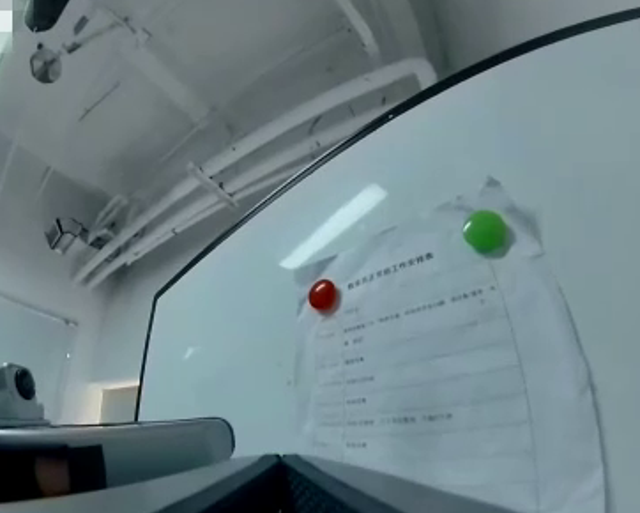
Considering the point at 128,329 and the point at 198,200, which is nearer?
the point at 198,200

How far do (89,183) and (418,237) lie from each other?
3242mm

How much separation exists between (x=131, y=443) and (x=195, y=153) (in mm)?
2500

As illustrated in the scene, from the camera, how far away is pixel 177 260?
1.985 m

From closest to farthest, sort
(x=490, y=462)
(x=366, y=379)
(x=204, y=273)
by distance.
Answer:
(x=490, y=462), (x=366, y=379), (x=204, y=273)

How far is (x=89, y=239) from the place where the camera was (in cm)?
210.6

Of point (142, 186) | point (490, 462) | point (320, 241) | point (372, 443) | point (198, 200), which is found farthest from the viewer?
point (142, 186)

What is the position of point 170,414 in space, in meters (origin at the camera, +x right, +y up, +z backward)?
(-0.238, -0.245, -0.333)

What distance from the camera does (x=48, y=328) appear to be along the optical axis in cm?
171.1

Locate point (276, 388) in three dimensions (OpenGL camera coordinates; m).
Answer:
(-0.040, -0.126, -0.233)

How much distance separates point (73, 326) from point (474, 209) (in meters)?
3.138

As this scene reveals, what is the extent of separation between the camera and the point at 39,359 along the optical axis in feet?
4.978

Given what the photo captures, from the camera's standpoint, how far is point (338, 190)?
315 millimetres

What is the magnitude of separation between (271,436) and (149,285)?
2357 mm

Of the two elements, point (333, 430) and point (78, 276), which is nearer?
point (333, 430)

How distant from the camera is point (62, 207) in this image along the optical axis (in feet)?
7.321

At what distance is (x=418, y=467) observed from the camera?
0.432ft

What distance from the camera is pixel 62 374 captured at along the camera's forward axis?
64.74 inches

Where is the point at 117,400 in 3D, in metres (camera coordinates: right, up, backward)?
(-1.813, -1.206, -1.729)

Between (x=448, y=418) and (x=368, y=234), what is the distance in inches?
6.60

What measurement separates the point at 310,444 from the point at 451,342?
13.3cm

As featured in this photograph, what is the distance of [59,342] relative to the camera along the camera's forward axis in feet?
5.731
